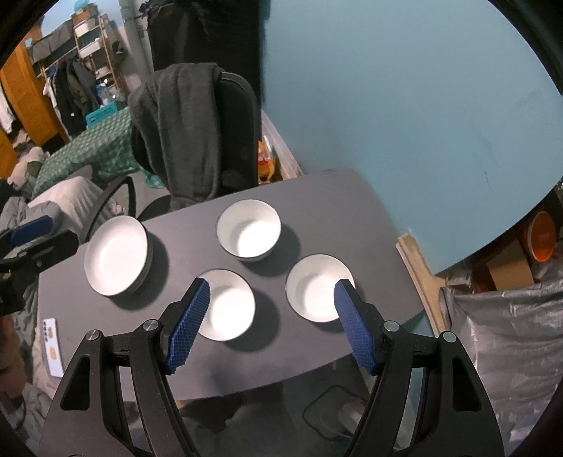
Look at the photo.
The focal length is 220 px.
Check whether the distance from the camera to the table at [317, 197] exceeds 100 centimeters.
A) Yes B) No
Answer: B
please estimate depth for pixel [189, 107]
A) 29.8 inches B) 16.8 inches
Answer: B
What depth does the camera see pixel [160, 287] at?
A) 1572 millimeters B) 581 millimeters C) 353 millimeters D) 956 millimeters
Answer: C
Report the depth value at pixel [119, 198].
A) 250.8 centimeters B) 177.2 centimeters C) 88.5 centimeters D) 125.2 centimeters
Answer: D
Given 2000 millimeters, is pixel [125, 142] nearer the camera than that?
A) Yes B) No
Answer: A
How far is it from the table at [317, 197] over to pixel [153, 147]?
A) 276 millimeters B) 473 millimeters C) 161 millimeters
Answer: B
